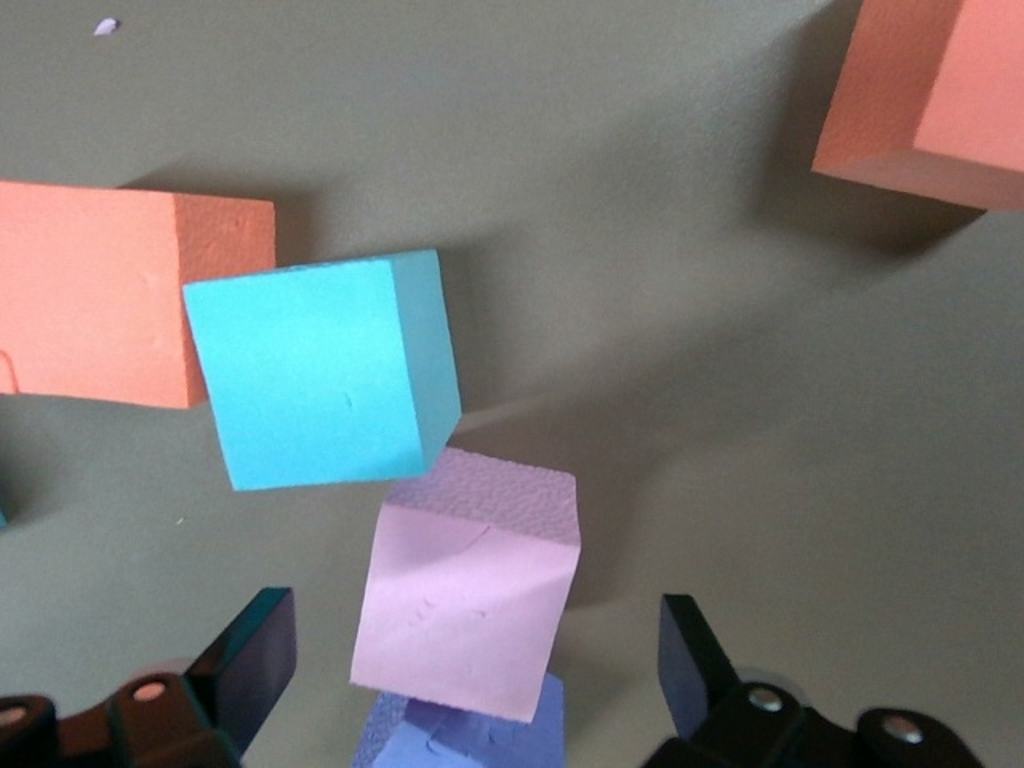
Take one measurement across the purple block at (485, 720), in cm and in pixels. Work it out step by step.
Actual size ≈ 7.8 cm
Edge pixels: (367, 720), (564, 720)
Size in pixels = 564 − 367 = 197 px
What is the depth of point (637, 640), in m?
0.253
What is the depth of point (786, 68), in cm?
19.9
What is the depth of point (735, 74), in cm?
20.0
